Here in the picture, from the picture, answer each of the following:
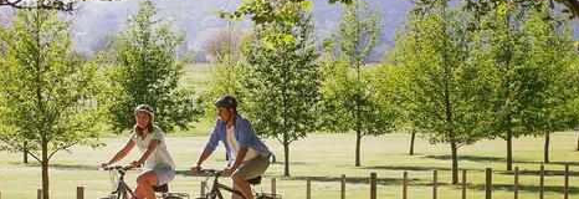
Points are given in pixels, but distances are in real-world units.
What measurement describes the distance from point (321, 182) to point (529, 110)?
1283 cm

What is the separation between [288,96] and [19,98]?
20744 mm

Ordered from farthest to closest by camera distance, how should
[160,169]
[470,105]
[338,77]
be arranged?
[338,77]
[470,105]
[160,169]

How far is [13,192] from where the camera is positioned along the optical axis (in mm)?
42343

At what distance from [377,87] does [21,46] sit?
3197cm

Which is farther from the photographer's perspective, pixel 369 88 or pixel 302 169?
pixel 369 88

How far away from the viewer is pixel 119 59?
58.1 metres

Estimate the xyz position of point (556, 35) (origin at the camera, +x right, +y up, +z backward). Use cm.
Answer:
(1408, 338, -6707)

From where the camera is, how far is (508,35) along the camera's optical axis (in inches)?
2237

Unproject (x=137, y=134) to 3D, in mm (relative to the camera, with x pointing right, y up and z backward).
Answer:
(-1959, -455, -15970)

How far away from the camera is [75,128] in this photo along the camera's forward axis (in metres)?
35.8

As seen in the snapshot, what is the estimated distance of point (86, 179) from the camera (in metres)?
48.1

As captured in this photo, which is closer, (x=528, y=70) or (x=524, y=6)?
(x=524, y=6)

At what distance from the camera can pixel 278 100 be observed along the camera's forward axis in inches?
2147

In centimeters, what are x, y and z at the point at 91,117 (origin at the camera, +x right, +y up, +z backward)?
(-579, -53, -3622)

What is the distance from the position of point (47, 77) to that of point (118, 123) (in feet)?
69.7

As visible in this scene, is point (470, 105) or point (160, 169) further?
point (470, 105)

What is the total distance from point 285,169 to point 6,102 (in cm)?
1888

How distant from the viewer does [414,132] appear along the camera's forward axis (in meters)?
62.2

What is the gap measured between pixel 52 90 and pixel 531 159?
3482cm

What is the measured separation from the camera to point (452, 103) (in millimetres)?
51075

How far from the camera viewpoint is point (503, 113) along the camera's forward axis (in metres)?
53.2

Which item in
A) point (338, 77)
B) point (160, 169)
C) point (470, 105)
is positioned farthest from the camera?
point (338, 77)
